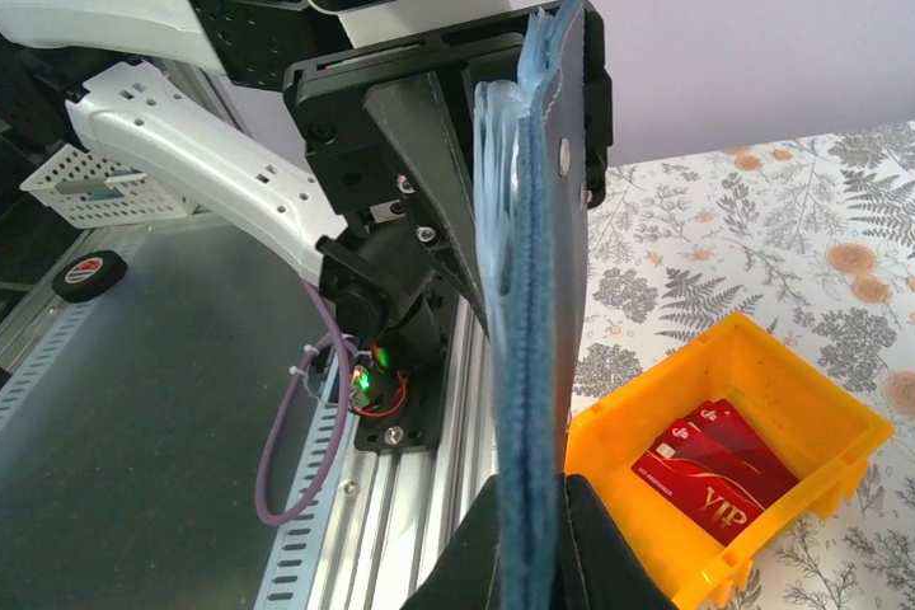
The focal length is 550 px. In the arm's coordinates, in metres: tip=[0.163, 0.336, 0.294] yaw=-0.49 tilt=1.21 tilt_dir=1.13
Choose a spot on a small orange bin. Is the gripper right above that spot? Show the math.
Small orange bin: pixel (735, 365)
Spot straight below the gripper: below the image
Gap right in the image ≈ 0.104 m
Gap up in the image ≈ 0.204 m
Image right, in the arm's axes = (cos(yaw), sin(yaw)) = (cos(-0.49), sin(-0.49)) = (0.882, -0.471)
Image up, in the arm's axes = (-sin(yaw), cos(yaw)) = (0.471, 0.882)
Move = gap right × image right + gap up × image up = 0.104 × (0.882, -0.471) + 0.204 × (0.471, 0.882) = (0.188, 0.131) m
Goal = tip + move = (0.163, 0.336) + (0.188, 0.131) = (0.351, 0.467) m
Length of the move = √(0.188² + 0.131²) = 0.229 m
Lined up (within 0.02 m)? 0.229 ≥ 0.02, so no
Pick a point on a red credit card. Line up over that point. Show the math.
Red credit card: pixel (716, 418)
Spot straight below the gripper: below the image
Gap right in the image ≈ 0.086 m
Gap up in the image ≈ 0.175 m
Image right, in the arm's axes = (cos(yaw), sin(yaw)) = (cos(-0.49), sin(-0.49)) = (0.882, -0.471)
Image up, in the arm's axes = (-sin(yaw), cos(yaw)) = (0.471, 0.882)
Move = gap right × image right + gap up × image up = 0.086 × (0.882, -0.471) + 0.175 × (0.471, 0.882) = (0.158, 0.114) m
Goal = tip + move = (0.163, 0.336) + (0.158, 0.114) = (0.321, 0.450) m
Length of the move = √(0.158² + 0.114²) = 0.195 m
Already lined up (within 0.02 m)? 0.195 ≥ 0.02, so no
